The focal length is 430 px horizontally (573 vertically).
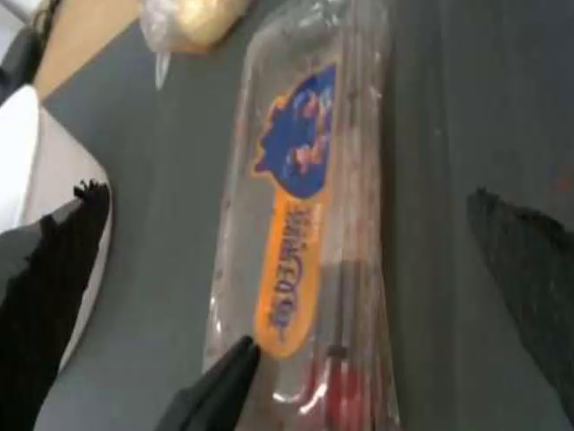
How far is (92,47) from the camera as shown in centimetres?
57.8

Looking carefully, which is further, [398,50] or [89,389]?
[89,389]

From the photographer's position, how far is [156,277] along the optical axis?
330 mm

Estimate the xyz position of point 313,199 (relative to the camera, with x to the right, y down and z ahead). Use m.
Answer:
(0.013, -0.006, 0.209)

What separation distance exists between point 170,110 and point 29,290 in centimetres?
32.8

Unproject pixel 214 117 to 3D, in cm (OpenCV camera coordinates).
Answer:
(-6.0, -6.1, 34.5)

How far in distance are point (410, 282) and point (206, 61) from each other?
245mm

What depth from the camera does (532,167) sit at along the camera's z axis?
198 mm

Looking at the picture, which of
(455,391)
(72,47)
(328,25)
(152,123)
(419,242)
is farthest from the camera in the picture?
(72,47)

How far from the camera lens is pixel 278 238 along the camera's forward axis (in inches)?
8.42

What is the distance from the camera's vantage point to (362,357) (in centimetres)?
18.0

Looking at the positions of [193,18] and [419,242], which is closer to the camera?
[419,242]

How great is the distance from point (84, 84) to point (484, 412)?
0.546 metres

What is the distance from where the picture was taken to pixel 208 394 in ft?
0.594

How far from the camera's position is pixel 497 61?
221 millimetres

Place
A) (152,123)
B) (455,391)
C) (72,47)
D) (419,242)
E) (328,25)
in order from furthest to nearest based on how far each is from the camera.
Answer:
(72,47) → (152,123) → (328,25) → (419,242) → (455,391)

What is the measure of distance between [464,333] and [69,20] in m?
0.738

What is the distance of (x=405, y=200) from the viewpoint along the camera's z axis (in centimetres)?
22.8

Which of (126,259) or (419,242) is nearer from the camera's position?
(419,242)

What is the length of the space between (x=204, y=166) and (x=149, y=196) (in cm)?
6.7

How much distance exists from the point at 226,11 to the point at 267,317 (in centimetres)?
22.4

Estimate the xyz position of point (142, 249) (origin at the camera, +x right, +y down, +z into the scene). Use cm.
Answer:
(-12.2, 2.1, 35.2)

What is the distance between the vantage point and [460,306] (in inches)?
7.78
